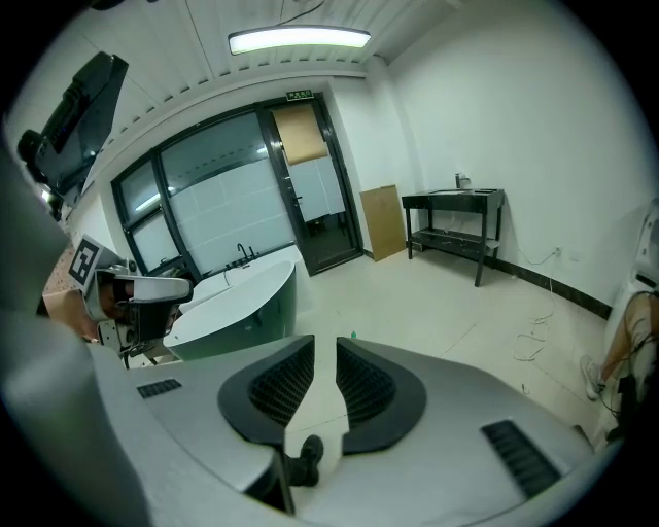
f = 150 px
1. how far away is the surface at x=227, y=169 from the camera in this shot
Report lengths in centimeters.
162.7 cm
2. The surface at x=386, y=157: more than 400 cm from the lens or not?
nope
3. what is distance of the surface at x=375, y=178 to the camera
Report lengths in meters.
1.871 m
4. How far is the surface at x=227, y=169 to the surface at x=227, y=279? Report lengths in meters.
1.439 m
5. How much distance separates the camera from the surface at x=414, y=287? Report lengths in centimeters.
142.7 cm
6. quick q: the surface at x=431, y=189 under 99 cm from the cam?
nope
